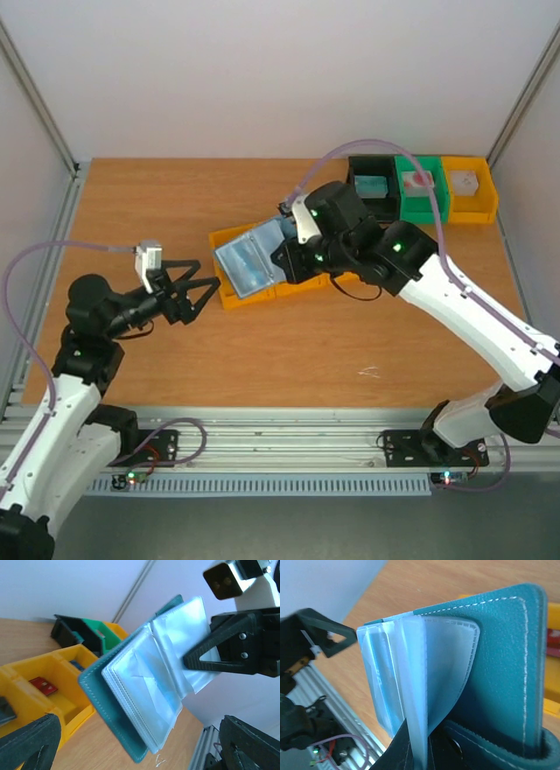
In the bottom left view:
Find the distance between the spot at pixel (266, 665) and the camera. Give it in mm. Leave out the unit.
174
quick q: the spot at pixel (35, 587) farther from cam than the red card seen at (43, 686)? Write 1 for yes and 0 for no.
1
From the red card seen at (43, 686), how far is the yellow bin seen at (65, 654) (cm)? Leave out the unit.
10.5
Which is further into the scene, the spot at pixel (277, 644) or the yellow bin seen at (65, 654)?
yellow bin seen at (65, 654)
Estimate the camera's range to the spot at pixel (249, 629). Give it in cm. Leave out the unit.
17.0
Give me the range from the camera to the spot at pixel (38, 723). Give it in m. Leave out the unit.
0.078
